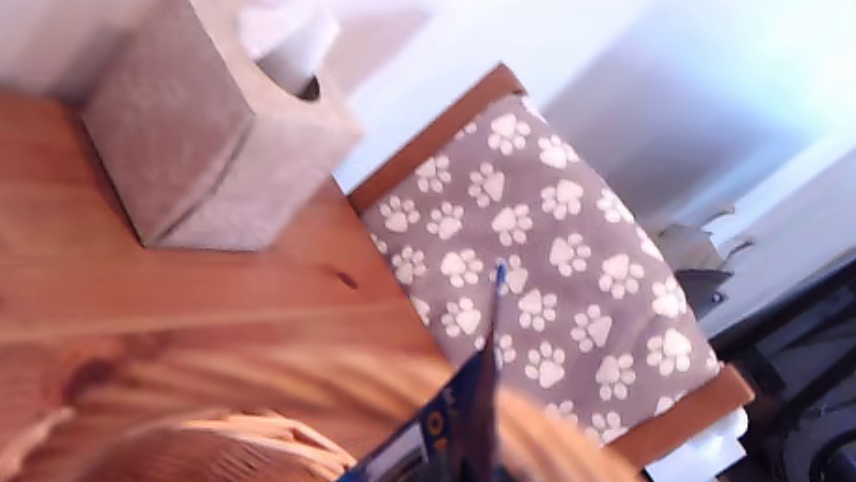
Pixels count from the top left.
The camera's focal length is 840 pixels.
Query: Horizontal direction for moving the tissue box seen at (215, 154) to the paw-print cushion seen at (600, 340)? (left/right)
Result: right
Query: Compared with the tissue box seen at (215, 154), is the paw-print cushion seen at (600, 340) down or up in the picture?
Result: down
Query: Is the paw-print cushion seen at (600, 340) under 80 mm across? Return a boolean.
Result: false
